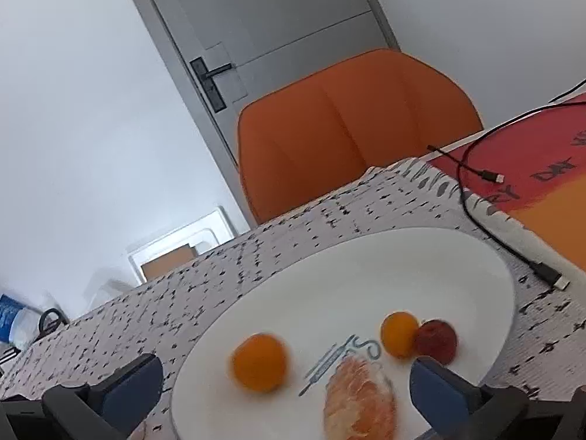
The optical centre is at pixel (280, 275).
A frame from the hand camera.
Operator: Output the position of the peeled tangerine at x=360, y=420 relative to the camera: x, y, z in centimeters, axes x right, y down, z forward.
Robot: (3.4, 7.2, 18.2)
